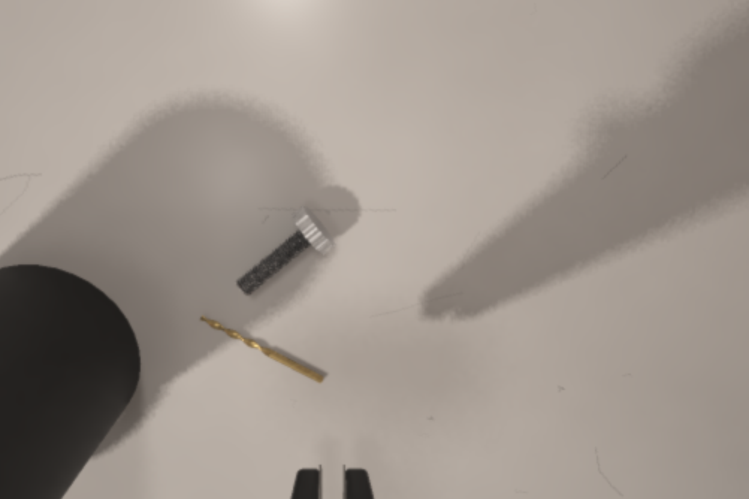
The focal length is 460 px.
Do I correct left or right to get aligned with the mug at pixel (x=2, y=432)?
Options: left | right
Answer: left
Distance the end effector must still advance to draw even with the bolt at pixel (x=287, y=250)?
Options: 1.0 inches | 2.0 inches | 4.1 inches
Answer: 2.0 inches
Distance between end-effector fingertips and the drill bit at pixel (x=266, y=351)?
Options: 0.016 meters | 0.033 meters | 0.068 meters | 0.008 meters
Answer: 0.068 meters
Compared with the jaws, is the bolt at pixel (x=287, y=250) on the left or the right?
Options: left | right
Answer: left
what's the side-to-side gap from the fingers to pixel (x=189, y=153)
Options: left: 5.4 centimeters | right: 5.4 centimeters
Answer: left: 5.4 centimeters
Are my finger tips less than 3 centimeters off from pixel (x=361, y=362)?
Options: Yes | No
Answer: No
